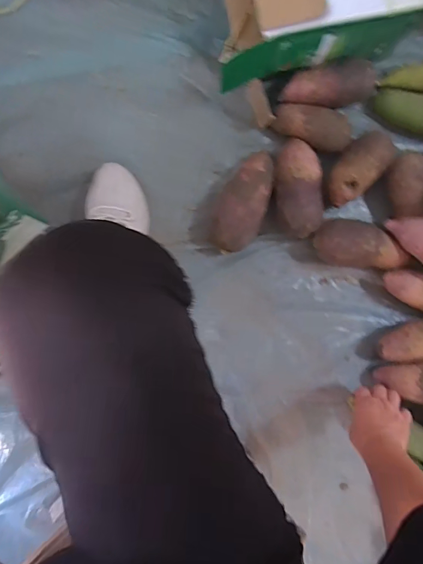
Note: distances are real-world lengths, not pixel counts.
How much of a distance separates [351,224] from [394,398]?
28.0 centimetres

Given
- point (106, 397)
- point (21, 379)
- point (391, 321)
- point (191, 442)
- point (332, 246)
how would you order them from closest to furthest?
point (21, 379), point (106, 397), point (191, 442), point (332, 246), point (391, 321)

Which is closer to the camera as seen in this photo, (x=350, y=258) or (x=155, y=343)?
(x=155, y=343)

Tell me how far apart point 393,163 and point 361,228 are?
0.133 meters

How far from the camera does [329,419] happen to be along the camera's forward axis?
27.57 inches

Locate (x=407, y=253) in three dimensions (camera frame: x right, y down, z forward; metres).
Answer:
(0.321, -0.046, 0.641)

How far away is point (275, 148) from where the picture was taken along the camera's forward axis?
2.196 feet

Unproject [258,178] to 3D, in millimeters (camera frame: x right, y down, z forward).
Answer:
(75, -164, 618)

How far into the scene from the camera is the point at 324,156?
25.76 inches

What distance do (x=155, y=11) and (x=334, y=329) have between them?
60.8 centimetres

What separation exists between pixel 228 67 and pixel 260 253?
28.4 cm

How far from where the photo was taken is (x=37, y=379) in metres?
0.235

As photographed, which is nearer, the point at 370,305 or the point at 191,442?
the point at 191,442

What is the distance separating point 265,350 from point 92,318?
18.00 inches

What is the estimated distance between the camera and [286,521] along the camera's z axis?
1.251 ft

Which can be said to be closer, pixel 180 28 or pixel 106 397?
pixel 106 397

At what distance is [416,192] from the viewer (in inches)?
25.31

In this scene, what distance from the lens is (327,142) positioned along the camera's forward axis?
62.3 cm

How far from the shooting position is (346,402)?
0.691 metres

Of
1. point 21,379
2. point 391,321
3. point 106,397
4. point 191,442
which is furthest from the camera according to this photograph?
point 391,321

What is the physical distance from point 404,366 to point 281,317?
0.220 m

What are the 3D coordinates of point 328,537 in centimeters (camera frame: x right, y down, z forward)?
(20.8, 45.5, 69.6)

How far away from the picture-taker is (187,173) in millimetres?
668
